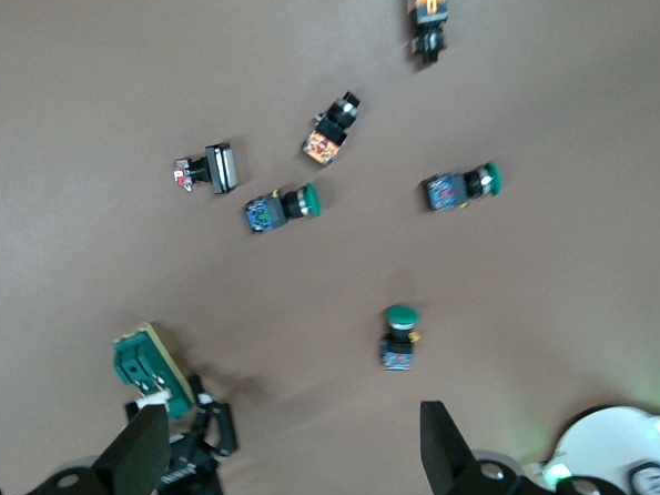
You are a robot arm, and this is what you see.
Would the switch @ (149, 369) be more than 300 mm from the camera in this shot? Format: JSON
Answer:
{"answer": true}
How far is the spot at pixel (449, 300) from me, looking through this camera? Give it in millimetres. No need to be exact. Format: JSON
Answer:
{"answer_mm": 540}
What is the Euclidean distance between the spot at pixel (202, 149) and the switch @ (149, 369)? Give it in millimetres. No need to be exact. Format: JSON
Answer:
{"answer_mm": 261}
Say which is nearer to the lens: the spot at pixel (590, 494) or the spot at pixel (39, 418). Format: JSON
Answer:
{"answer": "spot at pixel (590, 494)"}
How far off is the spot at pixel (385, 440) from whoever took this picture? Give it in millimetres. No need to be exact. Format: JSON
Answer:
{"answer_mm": 598}
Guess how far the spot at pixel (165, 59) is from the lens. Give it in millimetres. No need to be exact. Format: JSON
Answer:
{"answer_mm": 439}
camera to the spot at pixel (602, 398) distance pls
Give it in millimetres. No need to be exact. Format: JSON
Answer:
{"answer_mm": 598}
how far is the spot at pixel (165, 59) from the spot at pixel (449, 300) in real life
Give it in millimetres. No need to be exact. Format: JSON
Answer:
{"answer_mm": 424}
